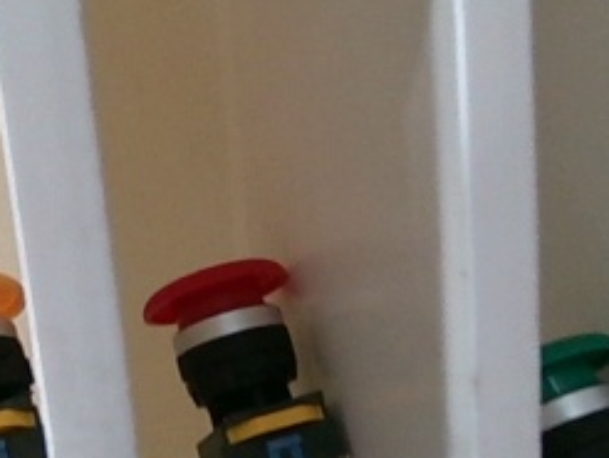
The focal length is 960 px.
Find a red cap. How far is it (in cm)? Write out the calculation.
Position in the image: (219, 288)
Opposite edges: (145, 313), (285, 269)
Size in the image = √((285 - 145)² + (313 - 269)²) = 147 px
Actual size ≈ 3.8 cm
Depth = focal length × actual size / size in the image = 960 × 3.8 / 147 = 24.8 cm
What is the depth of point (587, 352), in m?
0.219
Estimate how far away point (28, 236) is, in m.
0.122
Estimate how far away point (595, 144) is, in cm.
22.2
